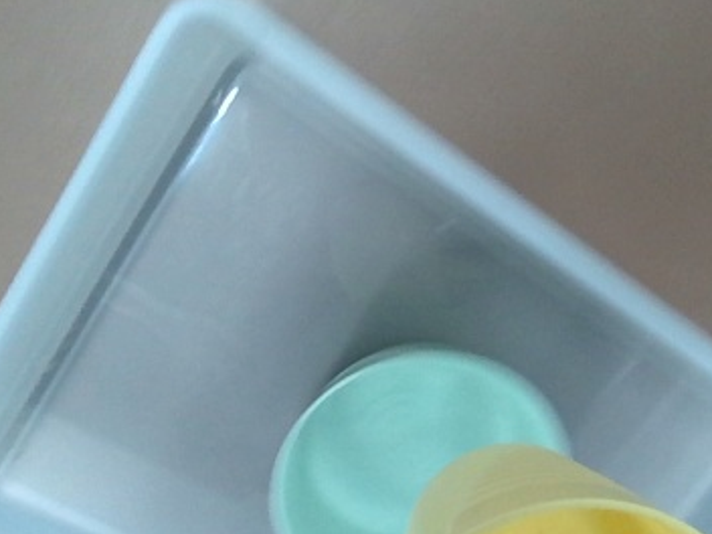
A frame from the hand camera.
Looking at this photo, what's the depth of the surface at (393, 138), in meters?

0.232 m

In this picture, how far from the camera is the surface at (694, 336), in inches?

9.8 in

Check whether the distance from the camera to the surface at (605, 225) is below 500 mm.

Yes

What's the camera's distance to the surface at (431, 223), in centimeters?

33.4 cm

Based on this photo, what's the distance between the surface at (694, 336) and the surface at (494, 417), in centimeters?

12.6 cm

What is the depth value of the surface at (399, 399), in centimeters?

35.2 cm

